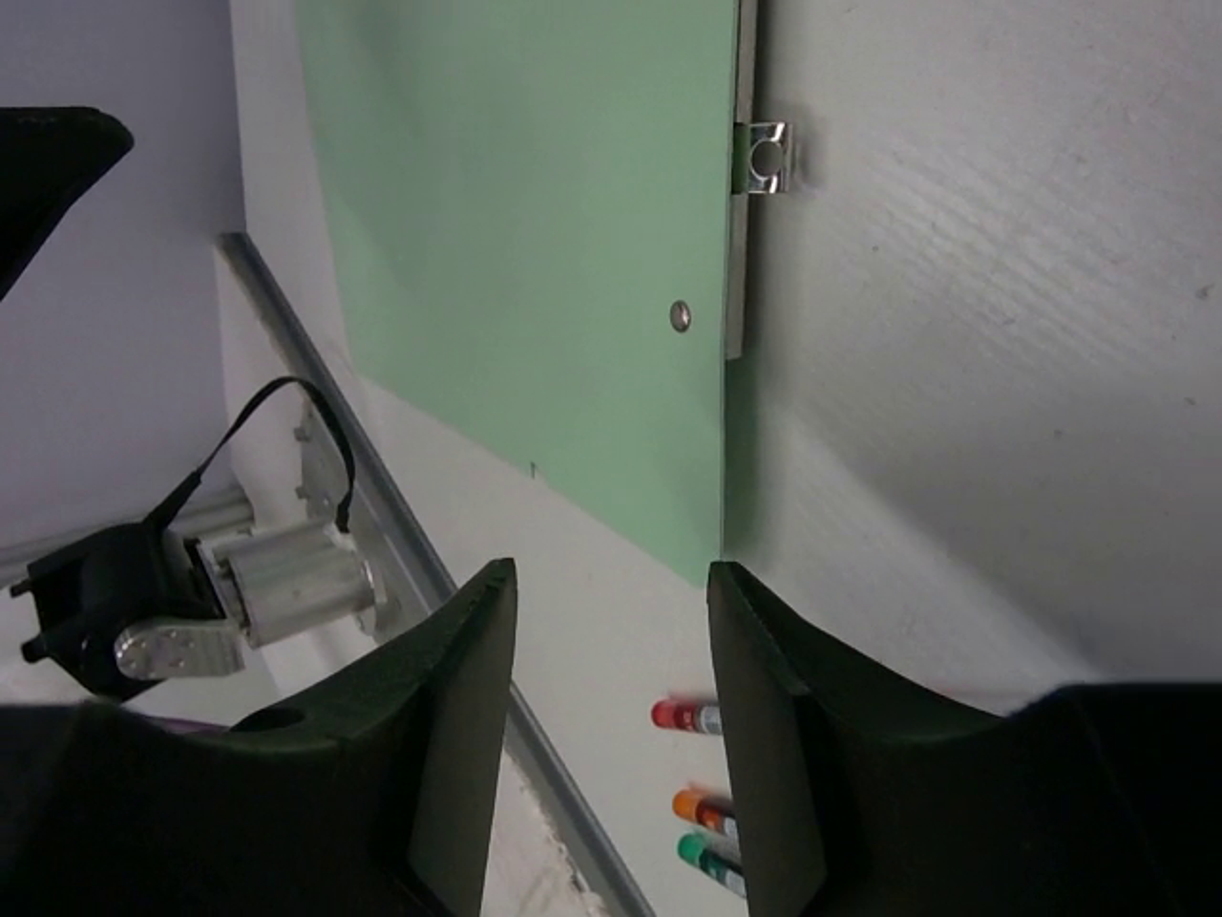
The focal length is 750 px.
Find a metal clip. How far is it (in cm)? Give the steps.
Location: (766, 142)
Opposite edges: (761, 123), (761, 193)
Apparent size = 193 - 123 = 70 px
True size ≈ 1.4 cm
Depth = focal length * true size / apparent size = 750 * 1.4 / 70 = 15.0 cm
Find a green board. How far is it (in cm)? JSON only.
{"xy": [524, 153], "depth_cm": 23.9}
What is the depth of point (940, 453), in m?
0.15
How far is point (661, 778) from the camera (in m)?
0.27
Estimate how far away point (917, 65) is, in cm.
13.4
